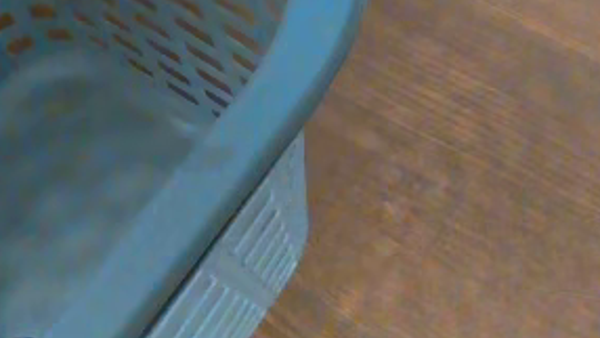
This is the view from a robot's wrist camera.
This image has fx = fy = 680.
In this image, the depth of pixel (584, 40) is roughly 0.458 metres.
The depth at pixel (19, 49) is 0.466 metres.
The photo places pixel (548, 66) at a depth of 0.456 metres.
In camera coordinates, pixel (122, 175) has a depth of 0.441 metres.
